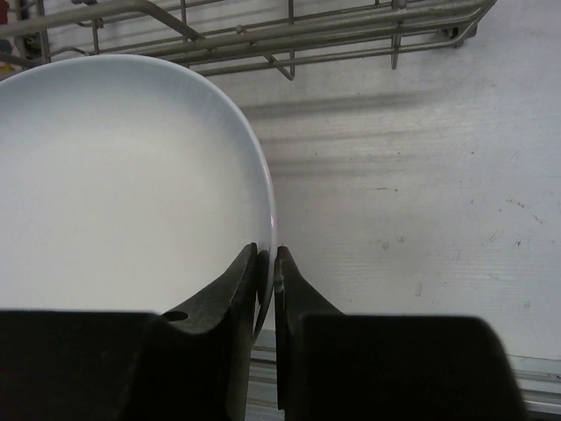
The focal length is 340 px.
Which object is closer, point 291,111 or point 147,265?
point 147,265

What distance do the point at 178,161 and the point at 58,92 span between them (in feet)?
0.290

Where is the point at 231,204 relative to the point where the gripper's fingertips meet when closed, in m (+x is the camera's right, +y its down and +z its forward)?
(-0.021, -0.023, 0.042)

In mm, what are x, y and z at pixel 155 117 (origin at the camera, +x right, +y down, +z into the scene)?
(-73, -57, 200)

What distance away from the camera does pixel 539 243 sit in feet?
0.972

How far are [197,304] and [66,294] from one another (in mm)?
186

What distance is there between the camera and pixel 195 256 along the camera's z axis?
0.659 feet

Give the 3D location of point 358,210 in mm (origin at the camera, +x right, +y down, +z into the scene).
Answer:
(76, -6, 338)

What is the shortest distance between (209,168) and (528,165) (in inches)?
10.69

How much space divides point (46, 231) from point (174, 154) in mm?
107

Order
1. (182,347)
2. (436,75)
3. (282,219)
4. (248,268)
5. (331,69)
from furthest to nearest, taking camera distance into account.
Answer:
(282,219)
(331,69)
(436,75)
(248,268)
(182,347)

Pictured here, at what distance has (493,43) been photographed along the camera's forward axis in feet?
0.945

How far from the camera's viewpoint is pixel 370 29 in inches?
7.46

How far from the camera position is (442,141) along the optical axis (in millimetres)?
309

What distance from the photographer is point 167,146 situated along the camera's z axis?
0.667 ft

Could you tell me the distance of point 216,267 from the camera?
0.195 m

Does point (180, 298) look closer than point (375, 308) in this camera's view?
Yes

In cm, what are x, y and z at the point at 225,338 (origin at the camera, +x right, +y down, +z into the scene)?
(-1.0, 2.2, 6.0)

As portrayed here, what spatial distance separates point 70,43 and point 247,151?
36.6 cm

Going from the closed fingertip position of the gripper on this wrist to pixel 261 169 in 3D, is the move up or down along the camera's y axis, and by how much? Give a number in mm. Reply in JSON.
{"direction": "up", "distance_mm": 40}

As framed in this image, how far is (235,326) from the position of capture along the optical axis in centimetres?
7.6

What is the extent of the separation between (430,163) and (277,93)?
163 mm

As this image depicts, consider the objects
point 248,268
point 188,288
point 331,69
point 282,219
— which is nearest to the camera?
point 248,268

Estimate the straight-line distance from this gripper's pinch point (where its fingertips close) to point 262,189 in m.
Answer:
0.039

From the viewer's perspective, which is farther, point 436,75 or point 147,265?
point 436,75

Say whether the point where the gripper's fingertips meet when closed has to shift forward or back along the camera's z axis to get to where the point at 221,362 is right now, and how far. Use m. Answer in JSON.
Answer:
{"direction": "back", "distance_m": 0.093}

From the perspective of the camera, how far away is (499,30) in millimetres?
286
